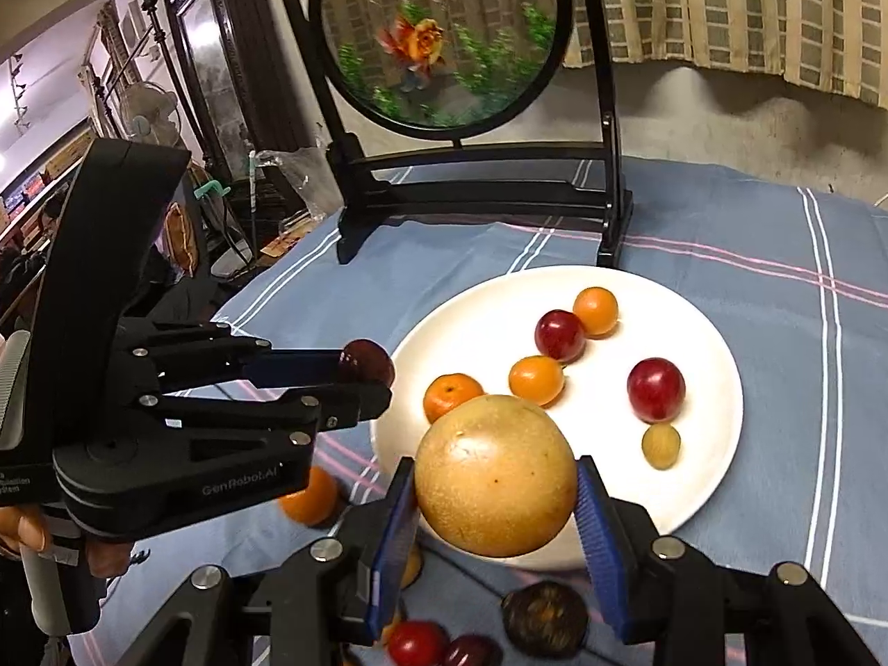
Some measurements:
**Question:** Tell me if the pale round fruit at 495,481 is wider than 0.02 m.
**Answer:** yep

**Question:** Work out how far the pale round fruit at 495,481 is from the camera's viewpoint. Use m.
**Answer:** 0.101

**Question:** Can you tell me which is farther away, the cloth at 831,465 or the white plate at 479,334?
**Answer:** white plate

